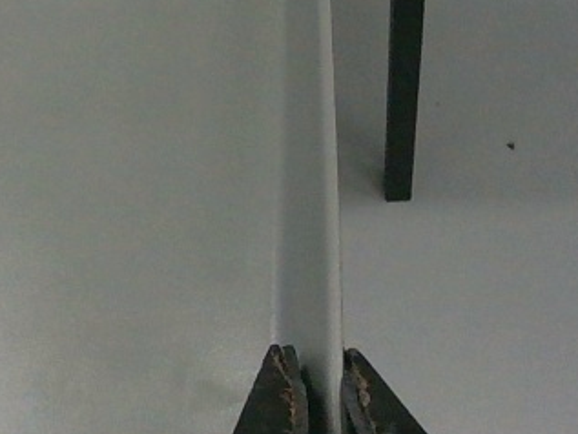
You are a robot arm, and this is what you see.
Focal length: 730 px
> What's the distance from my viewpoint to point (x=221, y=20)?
14 cm
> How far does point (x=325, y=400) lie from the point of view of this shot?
9 cm
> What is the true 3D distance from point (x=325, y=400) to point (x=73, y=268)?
5 cm
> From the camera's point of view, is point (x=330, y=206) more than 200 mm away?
No
